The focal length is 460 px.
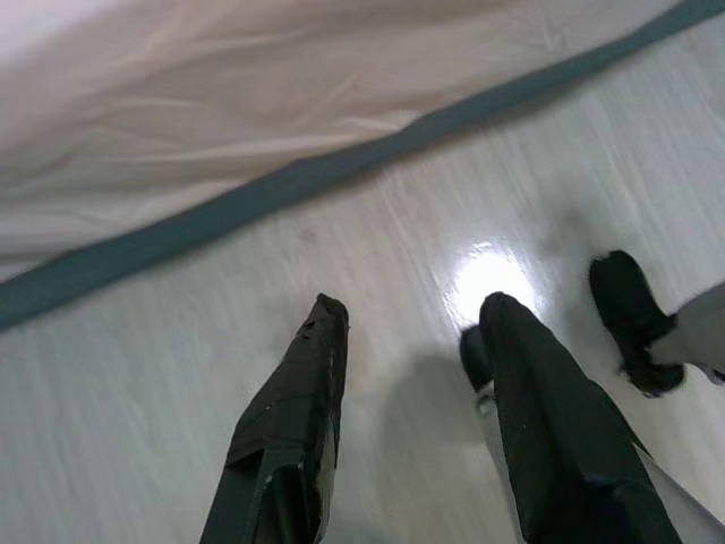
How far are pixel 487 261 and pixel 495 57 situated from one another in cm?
29.8

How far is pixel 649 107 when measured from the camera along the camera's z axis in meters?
0.644

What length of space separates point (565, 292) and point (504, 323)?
59.8 cm

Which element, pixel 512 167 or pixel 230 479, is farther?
pixel 512 167

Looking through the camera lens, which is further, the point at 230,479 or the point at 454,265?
the point at 454,265

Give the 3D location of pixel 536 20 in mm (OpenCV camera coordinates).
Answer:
(145, -213, 390)

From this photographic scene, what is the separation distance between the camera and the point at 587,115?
0.648 meters

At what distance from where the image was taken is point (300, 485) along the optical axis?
6.4 cm

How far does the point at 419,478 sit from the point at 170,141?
0.524m

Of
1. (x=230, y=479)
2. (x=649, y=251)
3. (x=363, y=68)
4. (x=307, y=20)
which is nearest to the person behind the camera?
(x=230, y=479)

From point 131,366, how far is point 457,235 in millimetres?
510

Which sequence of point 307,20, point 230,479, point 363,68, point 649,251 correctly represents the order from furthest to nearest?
point 649,251 > point 363,68 > point 307,20 > point 230,479

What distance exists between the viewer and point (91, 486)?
67.9cm

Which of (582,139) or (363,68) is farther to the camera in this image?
(582,139)

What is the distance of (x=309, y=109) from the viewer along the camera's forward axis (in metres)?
0.378

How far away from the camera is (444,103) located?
17.58 inches

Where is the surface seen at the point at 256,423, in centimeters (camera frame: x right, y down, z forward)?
(-1.6, 2.2, 6.8)

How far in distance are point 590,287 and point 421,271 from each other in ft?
0.755

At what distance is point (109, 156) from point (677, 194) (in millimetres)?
688

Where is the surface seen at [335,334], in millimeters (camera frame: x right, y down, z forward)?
(-6, 12, 90)

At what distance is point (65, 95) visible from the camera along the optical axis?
0.296m

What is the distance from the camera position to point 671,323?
533mm

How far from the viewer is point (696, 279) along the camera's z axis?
24.66 inches
